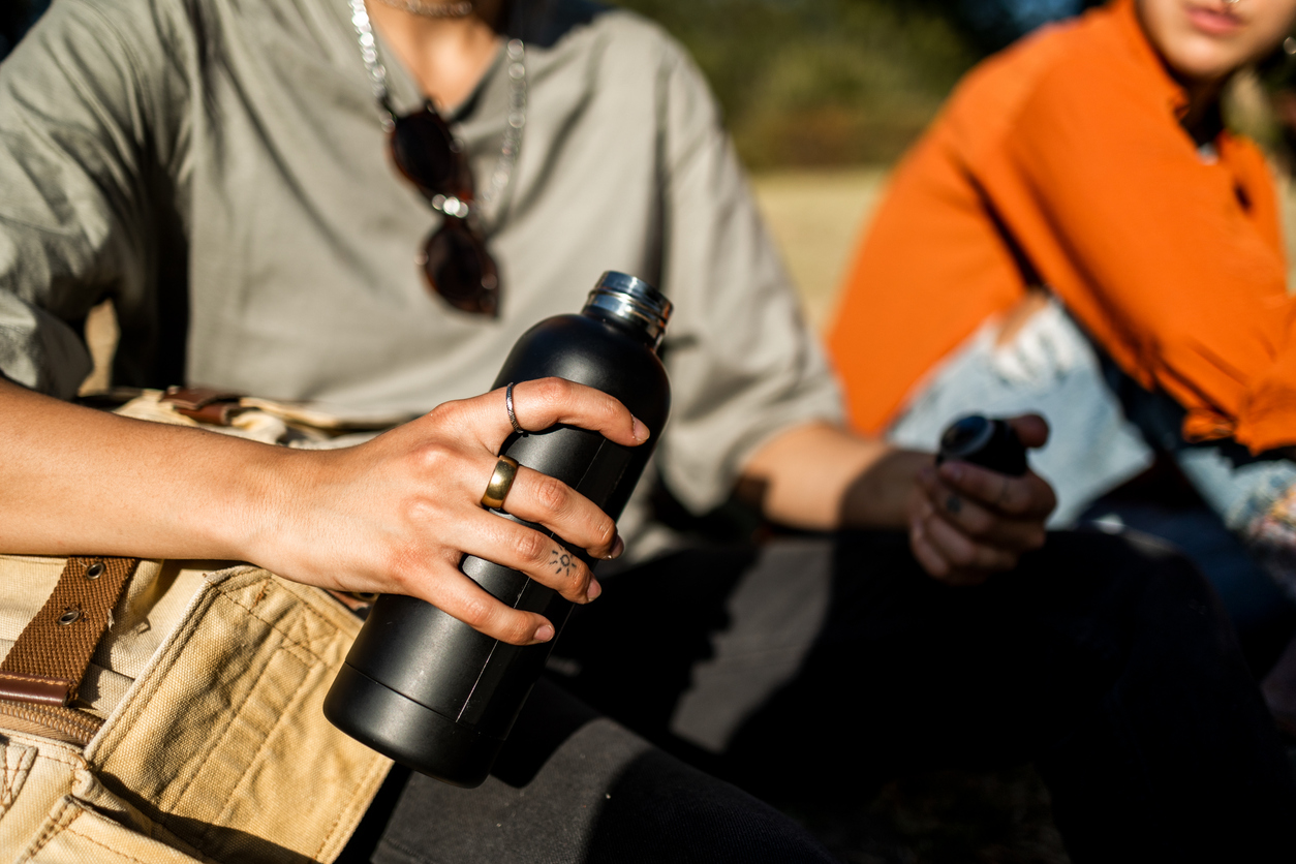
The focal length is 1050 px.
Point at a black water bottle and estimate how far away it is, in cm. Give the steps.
Position in the image: (444, 657)
Opposite edges: (398, 758), (651, 287)
Size in the image = √((651 − 398)² + (758 − 287)²) = 535 px
Real size ≈ 19.9 cm
Distance from the camera = focal length × real size ÷ size in the image = 1050 × 19.9 ÷ 535 = 39.1 cm
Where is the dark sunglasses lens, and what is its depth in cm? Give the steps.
Position in the image: (462, 269)
Opposite edges: (437, 229), (493, 316)
Size in the image = √((493 − 437)² + (316 − 229)²) = 103 px
Real size ≈ 5.9 cm
Distance from the camera = focal length × real size ÷ size in the image = 1050 × 5.9 ÷ 103 = 60.1 cm
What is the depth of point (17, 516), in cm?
40.2
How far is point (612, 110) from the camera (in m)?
0.646
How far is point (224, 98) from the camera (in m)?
0.537
